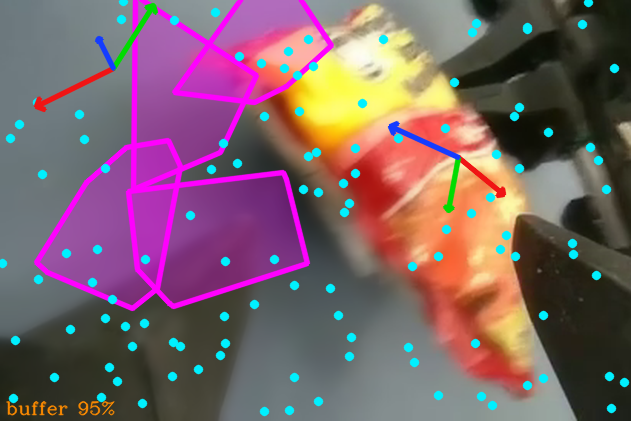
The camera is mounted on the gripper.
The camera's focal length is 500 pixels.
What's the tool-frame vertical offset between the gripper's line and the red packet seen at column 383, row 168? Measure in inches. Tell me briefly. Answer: Offset is 0.3 inches up.
